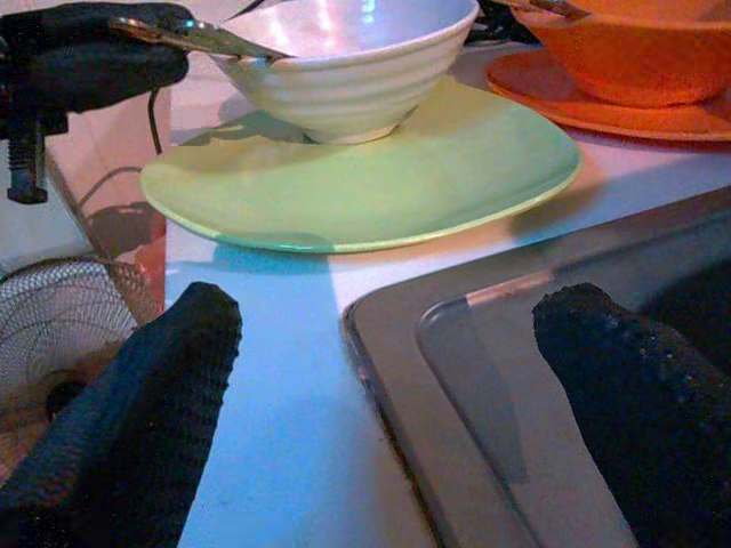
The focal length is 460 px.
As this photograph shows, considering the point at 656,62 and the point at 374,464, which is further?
the point at 656,62

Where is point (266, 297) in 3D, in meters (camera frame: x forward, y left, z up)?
(0.179, 0.039, -0.011)

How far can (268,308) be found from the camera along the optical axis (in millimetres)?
173

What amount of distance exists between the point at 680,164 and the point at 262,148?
0.23 metres

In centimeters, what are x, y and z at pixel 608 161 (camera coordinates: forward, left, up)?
(23.7, -12.6, 5.6)

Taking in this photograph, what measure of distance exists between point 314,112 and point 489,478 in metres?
0.19

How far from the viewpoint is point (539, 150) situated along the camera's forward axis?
0.745 feet

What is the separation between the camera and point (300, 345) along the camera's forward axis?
15.7 centimetres

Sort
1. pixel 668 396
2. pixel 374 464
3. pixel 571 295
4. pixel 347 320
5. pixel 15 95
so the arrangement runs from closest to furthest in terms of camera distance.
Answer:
pixel 668 396, pixel 571 295, pixel 374 464, pixel 347 320, pixel 15 95

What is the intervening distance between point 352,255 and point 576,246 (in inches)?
3.57

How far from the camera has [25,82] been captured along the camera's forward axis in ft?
0.64

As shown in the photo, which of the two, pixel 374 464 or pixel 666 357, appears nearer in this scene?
pixel 666 357

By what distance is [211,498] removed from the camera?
11.7cm

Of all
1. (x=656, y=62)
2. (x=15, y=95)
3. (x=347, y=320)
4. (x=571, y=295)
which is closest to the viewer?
(x=571, y=295)

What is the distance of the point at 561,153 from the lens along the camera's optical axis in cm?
22.0

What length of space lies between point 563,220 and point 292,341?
0.13 m

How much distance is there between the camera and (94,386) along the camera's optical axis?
6.5 cm

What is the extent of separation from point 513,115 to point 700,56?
0.09 metres

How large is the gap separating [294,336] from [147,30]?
144 millimetres

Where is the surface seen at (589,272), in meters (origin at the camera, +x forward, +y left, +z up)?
(0.172, -0.084, -0.001)

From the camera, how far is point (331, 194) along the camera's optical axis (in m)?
0.22

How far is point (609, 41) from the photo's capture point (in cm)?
23.6

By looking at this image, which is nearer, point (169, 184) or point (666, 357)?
point (666, 357)
